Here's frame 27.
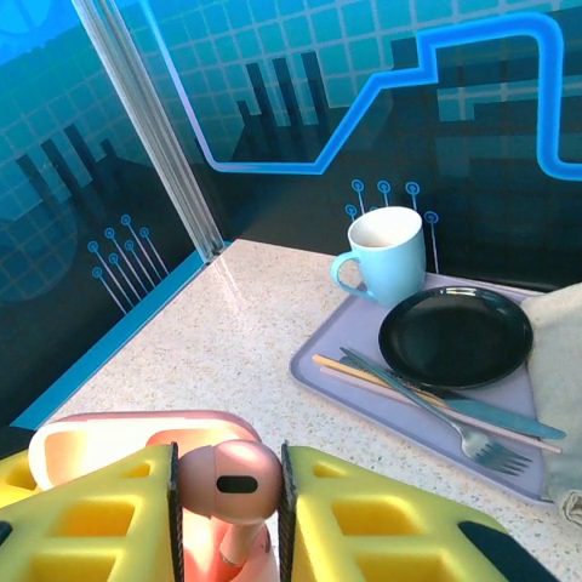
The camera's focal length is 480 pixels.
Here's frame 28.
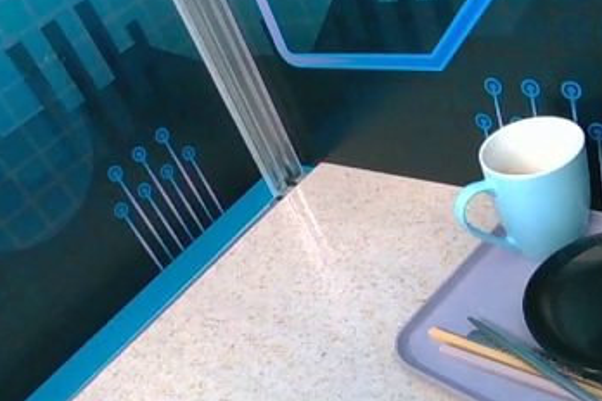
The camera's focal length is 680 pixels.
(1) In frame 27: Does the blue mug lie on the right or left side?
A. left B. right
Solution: B
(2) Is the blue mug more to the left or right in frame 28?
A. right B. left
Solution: A
